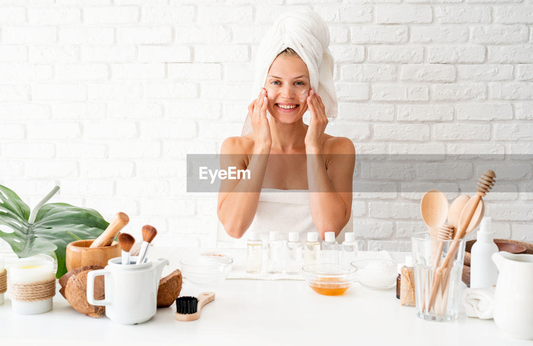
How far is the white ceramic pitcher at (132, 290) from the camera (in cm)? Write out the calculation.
Edges: (86, 289), (157, 289)
Physical span ≈ 12.0 cm
Span in pixels = 157 − 86 = 71 px
Focal length ≈ 450 px
Depth = focal length × physical span ÷ span in pixels = 450 × 12.0 ÷ 71 = 76.1 cm
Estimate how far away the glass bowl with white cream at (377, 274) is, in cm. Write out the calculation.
Edges: (351, 264), (397, 264)
Physical span ≈ 9.8 cm
Span in pixels = 397 − 351 = 46 px
Depth = focal length × physical span ÷ span in pixels = 450 × 9.8 ÷ 46 = 95.9 cm
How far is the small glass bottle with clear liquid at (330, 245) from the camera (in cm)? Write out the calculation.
Edges: (329, 231), (329, 263)
Physical span ≈ 7.5 cm
Span in pixels = 263 − 231 = 32 px
Depth = focal length × physical span ÷ span in pixels = 450 × 7.5 ÷ 32 = 105.5 cm
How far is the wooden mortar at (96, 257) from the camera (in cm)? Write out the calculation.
Edges: (65, 257), (120, 250)
Physical span ≈ 10.7 cm
Span in pixels = √((120 − 65)² + (257 − 250)²) = 55 px
Depth = focal length × physical span ÷ span in pixels = 450 × 10.7 ÷ 55 = 87.5 cm
